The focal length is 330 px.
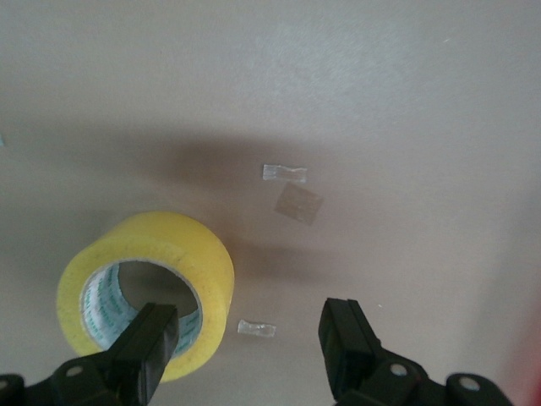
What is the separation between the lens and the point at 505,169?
9.11 inches

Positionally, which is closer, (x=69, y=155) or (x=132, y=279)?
(x=69, y=155)

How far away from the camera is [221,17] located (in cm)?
20.6

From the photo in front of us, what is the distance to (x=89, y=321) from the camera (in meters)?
0.214

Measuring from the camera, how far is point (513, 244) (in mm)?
247

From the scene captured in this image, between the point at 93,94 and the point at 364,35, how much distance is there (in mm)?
183

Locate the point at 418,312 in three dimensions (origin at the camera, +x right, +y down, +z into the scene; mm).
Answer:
(118, 88, 264)

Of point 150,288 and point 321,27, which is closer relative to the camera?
point 321,27

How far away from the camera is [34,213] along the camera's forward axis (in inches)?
9.54

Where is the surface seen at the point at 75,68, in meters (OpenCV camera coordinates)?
(-0.130, -0.090, 0.214)

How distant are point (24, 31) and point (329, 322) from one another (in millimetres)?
255

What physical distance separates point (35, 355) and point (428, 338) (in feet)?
1.092

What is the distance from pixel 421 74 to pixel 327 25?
7.0 centimetres

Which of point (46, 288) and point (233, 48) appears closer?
point (233, 48)

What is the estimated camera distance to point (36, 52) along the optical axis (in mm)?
212

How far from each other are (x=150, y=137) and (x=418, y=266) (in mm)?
221

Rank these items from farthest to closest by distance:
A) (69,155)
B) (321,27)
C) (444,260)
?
(444,260) → (69,155) → (321,27)

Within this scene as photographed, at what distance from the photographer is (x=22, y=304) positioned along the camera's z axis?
0.865 feet

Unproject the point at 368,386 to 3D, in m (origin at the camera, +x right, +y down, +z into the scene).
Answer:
(0.029, 0.055, 0.098)

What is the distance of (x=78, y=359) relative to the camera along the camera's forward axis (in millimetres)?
104

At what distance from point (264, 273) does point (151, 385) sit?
0.136m

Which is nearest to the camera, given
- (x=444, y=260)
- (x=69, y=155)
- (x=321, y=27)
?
(x=321, y=27)

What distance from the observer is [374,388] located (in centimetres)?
9.7
